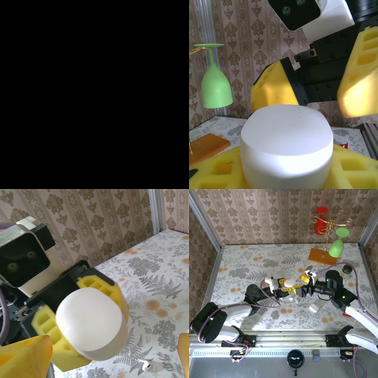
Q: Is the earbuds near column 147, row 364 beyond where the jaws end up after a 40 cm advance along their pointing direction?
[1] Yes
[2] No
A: 2
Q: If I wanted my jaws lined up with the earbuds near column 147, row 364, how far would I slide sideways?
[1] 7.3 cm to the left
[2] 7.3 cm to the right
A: 2
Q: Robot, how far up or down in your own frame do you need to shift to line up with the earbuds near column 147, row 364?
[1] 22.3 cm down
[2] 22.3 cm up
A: 1
